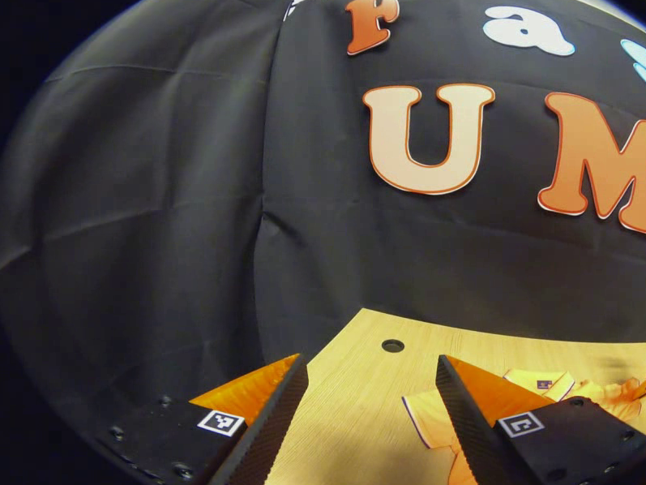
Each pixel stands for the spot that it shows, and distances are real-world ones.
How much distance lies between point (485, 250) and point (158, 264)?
0.77 metres

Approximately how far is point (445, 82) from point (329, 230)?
536mm

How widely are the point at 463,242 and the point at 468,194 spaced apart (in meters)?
0.12

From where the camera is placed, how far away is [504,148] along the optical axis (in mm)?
403

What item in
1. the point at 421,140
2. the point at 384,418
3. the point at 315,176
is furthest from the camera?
the point at 315,176

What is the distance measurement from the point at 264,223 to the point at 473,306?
632 mm

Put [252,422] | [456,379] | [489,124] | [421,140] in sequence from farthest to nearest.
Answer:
1. [421,140]
2. [489,124]
3. [456,379]
4. [252,422]

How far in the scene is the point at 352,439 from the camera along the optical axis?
29.5 cm

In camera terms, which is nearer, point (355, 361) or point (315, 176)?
point (355, 361)

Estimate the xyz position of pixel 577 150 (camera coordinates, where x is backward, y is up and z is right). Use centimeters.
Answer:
(-28.8, 21.8, 47.9)

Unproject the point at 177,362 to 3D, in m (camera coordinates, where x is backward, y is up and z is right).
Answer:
(-0.567, -0.364, -0.428)

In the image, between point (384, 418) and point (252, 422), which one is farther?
point (384, 418)

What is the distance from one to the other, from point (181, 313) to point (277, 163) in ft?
1.73

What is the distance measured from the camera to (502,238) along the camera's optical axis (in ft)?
1.51

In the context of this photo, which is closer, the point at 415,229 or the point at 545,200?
the point at 545,200

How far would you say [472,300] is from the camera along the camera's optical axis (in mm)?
542

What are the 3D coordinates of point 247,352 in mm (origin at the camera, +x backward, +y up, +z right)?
(-745, -391, -258)

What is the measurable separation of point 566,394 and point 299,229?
2.647 ft

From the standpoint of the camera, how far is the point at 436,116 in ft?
1.58

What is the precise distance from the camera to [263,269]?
0.77 metres

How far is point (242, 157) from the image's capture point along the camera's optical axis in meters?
0.66

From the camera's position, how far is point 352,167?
26.40 inches

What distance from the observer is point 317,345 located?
816 millimetres
